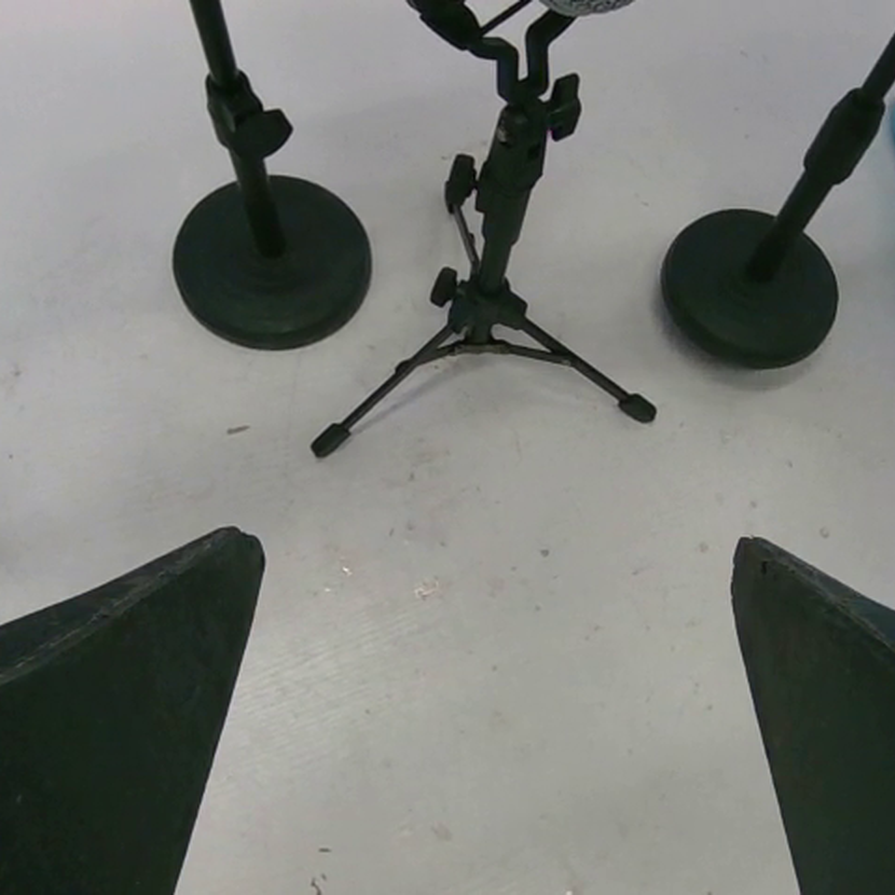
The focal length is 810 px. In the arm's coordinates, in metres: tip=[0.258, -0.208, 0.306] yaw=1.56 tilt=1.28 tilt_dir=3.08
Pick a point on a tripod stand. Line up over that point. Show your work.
Tripod stand: pixel (489, 317)
Going straight down, the gripper lands at: (411, 700)
Error right in the picture ≈ 0.027 m
Error up in the picture ≈ 0.194 m
Picture right, in the arm's axes = (cos(yaw), sin(yaw)) = (cos(1.56), sin(1.56)) = (0.011, 1.000)
Picture up, in the arm's axes = (-sin(yaw), cos(yaw)) = (-1.000, 0.011)
Move = error right × picture right + error up × picture up = 0.027 × (0.011, 1.000) + 0.194 × (-1.000, 0.011) = (-0.194, 0.029) m
Target = tip + move = (0.258, -0.208) + (-0.194, 0.029) = (0.064, -0.179) m
Length of the move = √((-0.194)² + 0.029²) = 0.196 m
Already lined up (within 0.02 m)? 0.196 ≥ 0.02, so no
